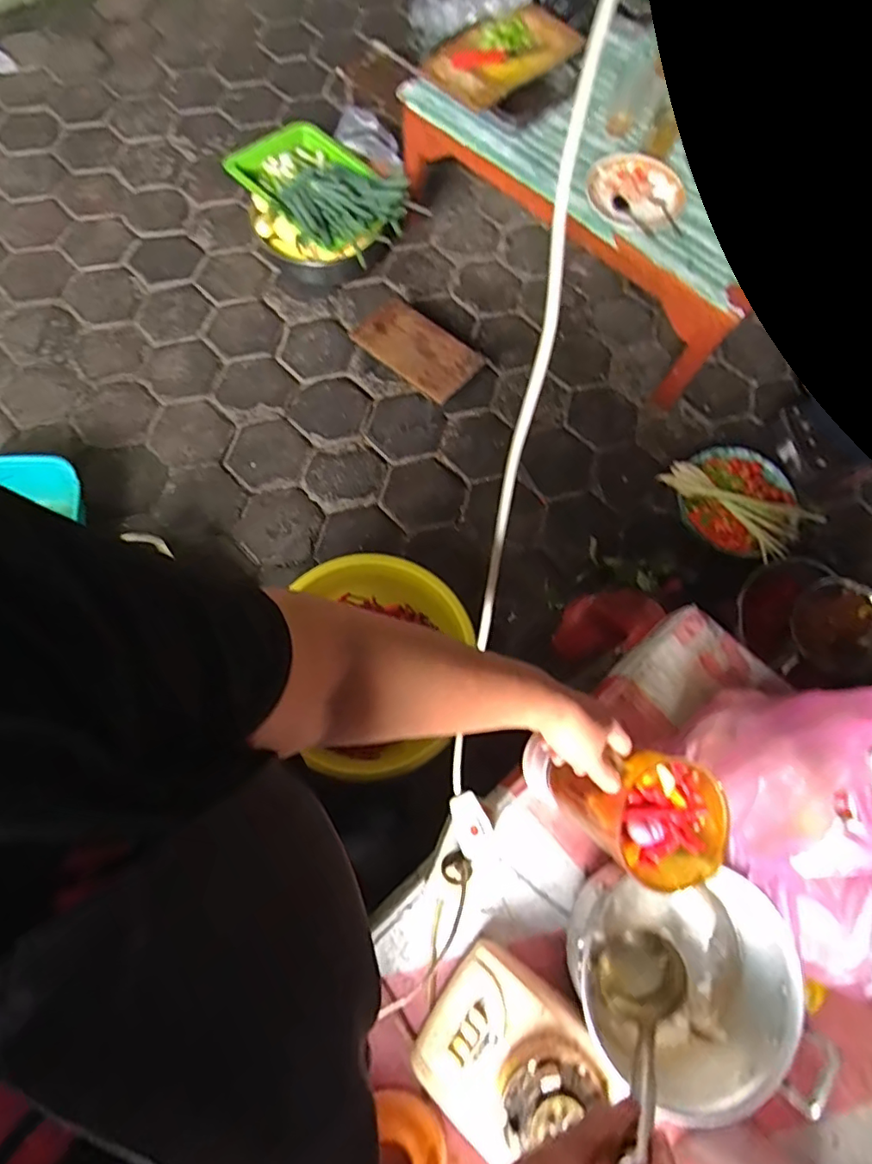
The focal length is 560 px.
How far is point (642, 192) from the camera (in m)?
1.214
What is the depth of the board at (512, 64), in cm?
127.5
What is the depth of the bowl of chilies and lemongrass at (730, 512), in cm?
131.6
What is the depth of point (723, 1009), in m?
0.508
